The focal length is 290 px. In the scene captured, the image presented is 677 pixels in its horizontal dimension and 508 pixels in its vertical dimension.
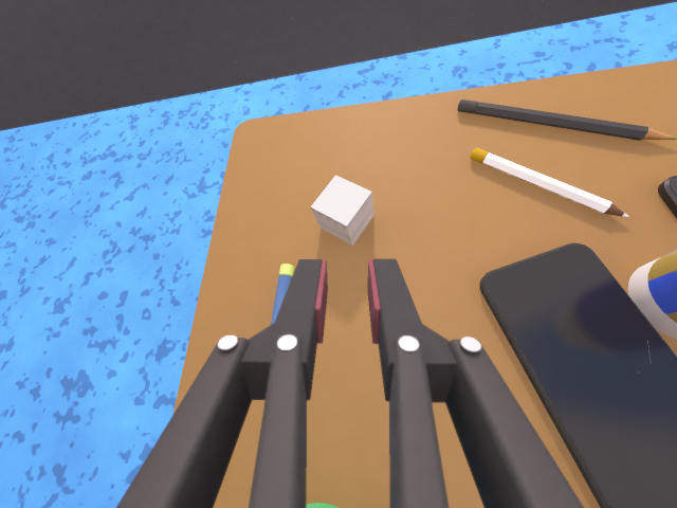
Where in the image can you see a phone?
[593, 372]

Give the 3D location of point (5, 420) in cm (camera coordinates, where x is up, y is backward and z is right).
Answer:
(-12.1, -20.8, -24.1)

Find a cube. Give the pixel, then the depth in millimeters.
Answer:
(344,210), 192 millimeters

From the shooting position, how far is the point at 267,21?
1.854 metres

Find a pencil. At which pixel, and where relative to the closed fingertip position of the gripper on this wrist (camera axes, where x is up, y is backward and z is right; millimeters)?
(547,183), offset (58, -83, 142)

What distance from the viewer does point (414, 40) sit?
1531 mm

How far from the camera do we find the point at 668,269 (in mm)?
148

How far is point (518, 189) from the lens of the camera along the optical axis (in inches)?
8.27

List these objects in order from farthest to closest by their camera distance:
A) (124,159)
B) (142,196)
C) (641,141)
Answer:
(124,159) → (142,196) → (641,141)

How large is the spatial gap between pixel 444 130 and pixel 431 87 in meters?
0.058

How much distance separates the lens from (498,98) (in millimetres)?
247

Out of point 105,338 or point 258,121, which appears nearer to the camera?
point 105,338

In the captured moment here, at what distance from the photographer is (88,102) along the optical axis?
6.009ft

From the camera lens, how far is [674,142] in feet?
0.670

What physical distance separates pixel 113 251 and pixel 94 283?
0.030 meters

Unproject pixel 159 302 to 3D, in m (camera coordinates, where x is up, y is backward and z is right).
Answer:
(-0.038, -0.226, -0.141)

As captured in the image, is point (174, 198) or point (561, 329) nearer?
point (561, 329)

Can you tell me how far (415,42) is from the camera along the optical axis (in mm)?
1523

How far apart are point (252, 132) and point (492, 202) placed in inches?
8.89

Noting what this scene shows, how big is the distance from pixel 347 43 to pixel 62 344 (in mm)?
1893
